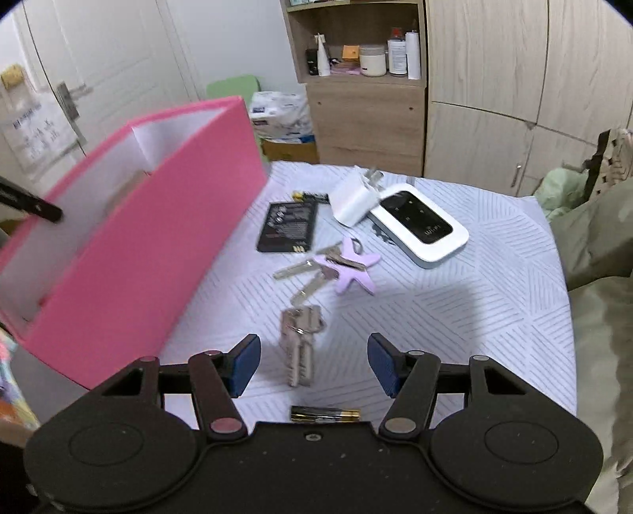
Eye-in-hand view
Now determine: the spot at pixel (217, 358) or the spot at pixel (297, 95), which is farther from the camera?
=> the spot at pixel (297, 95)
need distance the spot at pixel (527, 325) to the spot at pixel (279, 254)
[m]
=> 0.219 metres
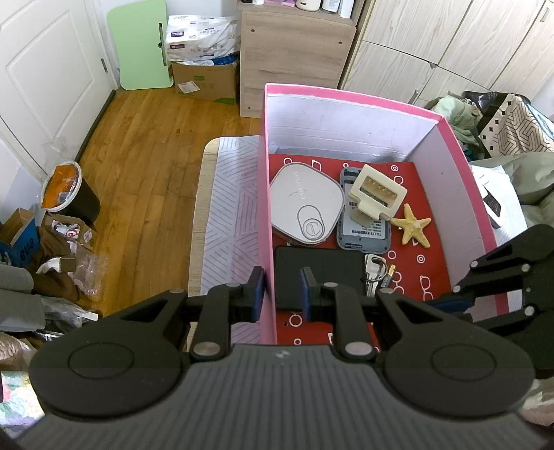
Now determine: the spot at pixel (466, 114) or the spot at pixel (249, 200), which is farther from the camera?
=> the spot at pixel (466, 114)
need distance the spot at pixel (450, 204) to the spot at pixel (233, 270)
[m]
=> 0.240 metres
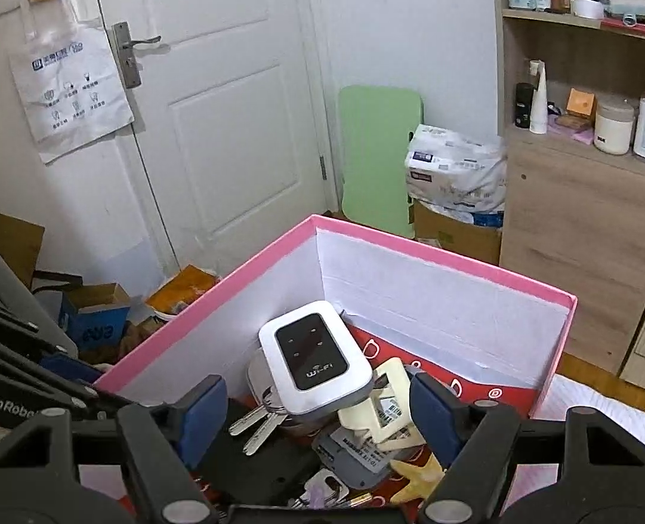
Now determine: the spot at pixel (206, 3) or the spot at pixel (500, 27), which is farther from the camera?
=> the spot at pixel (206, 3)
need distance the spot at pixel (599, 315) to the spot at pixel (206, 3)
[m]
=> 1.499 metres
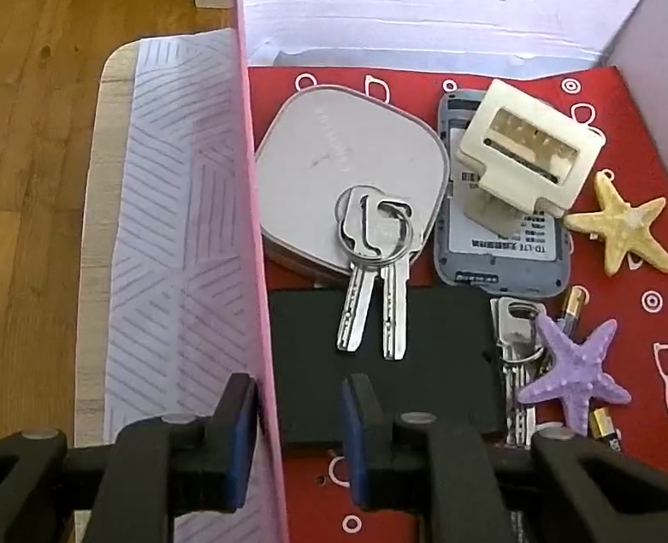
Now determine: the spot at pixel (25, 388) or the spot at pixel (143, 329), which is farther from the camera?
=> the spot at pixel (25, 388)
need distance the spot at pixel (547, 244) to the spot at pixel (238, 530)
[m]
=> 0.167 metres
